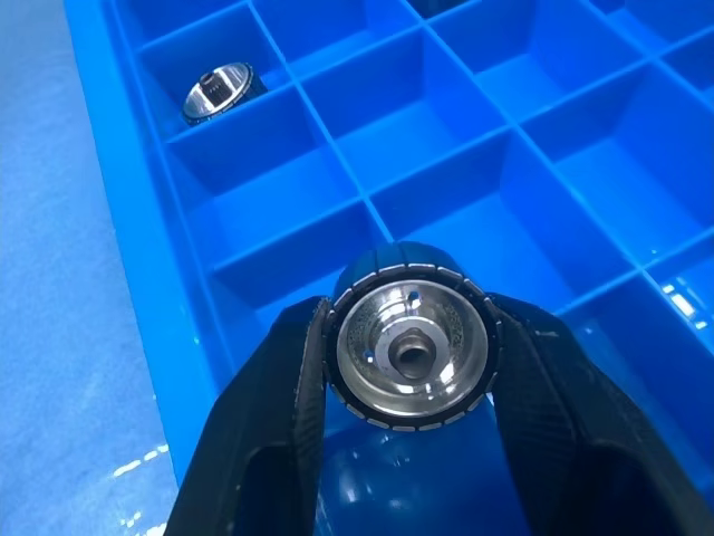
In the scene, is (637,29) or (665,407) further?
(637,29)

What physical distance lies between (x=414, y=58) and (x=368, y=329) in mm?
121

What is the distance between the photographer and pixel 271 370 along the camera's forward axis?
7.3 cm

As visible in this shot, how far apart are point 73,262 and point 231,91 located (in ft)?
0.355

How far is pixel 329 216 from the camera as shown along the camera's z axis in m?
0.131

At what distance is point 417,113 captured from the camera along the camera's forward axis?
0.184 metres

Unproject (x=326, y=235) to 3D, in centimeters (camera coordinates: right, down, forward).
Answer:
(-1.0, -1.1, 13.7)

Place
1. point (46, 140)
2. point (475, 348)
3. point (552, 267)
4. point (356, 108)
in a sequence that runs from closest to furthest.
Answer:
1. point (475, 348)
2. point (552, 267)
3. point (356, 108)
4. point (46, 140)

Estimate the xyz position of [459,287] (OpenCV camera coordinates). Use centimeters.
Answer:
(2.1, 0.3, 9.1)

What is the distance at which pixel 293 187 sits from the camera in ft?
0.590

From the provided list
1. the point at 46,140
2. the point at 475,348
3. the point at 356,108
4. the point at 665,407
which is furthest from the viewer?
the point at 46,140

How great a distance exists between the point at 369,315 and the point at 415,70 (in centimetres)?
11.9

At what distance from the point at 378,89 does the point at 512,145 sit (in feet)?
0.206

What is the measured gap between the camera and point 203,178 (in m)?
0.175

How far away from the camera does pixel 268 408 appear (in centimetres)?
6.6

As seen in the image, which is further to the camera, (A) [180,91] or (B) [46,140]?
(B) [46,140]

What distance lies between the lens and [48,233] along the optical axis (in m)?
0.212

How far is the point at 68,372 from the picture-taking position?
17.6 centimetres

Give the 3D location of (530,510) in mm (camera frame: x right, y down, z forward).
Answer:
(30, 42, 77)

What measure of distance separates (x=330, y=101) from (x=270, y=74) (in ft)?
0.166

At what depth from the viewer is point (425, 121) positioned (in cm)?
18.1

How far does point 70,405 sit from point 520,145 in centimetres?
18.9

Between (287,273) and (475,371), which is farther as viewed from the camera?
(287,273)
